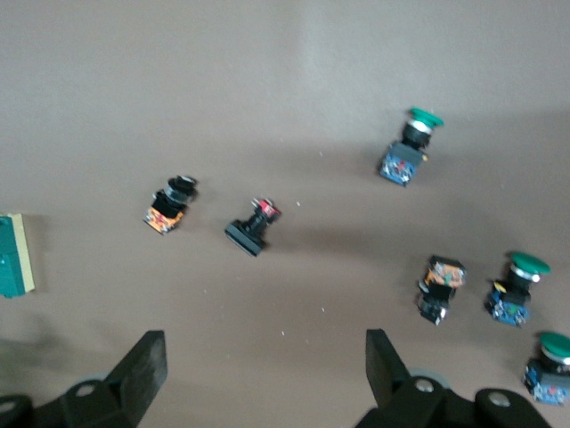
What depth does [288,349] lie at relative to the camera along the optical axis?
1.570 feet

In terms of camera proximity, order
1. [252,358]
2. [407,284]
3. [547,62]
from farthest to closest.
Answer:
[252,358] → [407,284] → [547,62]

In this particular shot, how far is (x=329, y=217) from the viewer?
0.42 m

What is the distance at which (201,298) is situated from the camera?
48.2 cm

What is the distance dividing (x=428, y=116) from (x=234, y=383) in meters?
0.45

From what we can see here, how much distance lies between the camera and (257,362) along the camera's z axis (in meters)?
0.49

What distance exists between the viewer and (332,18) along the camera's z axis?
367 mm

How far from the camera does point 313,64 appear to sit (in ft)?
1.25

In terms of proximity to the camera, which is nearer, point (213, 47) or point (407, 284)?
point (213, 47)

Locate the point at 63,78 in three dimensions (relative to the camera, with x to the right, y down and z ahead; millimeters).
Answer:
(-286, -174, 436)

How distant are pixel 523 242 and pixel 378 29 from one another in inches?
11.32

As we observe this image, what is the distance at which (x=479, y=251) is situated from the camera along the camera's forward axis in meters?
0.40

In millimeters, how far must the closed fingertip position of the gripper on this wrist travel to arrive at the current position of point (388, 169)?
263

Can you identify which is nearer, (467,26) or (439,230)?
(467,26)

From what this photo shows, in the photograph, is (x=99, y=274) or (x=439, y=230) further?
(x=99, y=274)

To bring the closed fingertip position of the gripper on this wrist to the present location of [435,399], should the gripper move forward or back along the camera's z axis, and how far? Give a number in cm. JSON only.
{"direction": "back", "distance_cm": 6.6}

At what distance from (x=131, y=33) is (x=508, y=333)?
22.97 inches

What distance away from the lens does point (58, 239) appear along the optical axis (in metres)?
0.50

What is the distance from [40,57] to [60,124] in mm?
83

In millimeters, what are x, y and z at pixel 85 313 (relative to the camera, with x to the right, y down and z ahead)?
(-311, 150, 525)

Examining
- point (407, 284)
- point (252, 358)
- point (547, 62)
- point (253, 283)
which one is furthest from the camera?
point (252, 358)

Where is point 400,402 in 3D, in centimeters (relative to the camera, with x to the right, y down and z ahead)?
(3.2, 5.3, 9.6)

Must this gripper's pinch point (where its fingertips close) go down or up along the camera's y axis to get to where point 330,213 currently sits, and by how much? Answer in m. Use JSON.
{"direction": "up", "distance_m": 0.062}

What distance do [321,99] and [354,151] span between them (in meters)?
0.07

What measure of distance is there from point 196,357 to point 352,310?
244 millimetres

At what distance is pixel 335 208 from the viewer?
41.8cm

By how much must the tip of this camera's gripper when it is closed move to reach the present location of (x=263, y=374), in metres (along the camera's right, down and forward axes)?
(-0.024, 0.171, 0.333)
